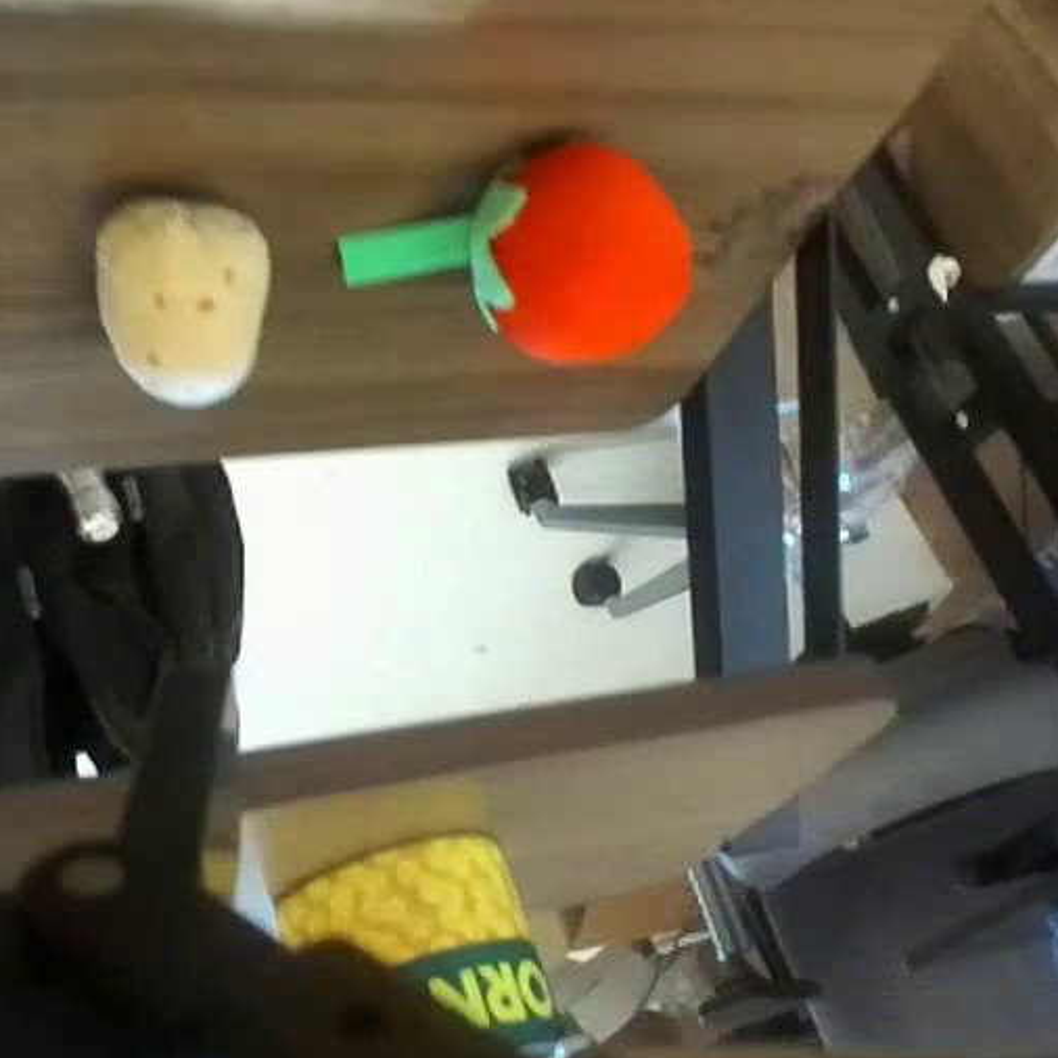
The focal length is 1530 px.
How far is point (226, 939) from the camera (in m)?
0.103
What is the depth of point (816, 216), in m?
0.426
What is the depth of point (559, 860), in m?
0.422
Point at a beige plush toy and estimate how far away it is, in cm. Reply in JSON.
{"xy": [178, 247], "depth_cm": 32.5}
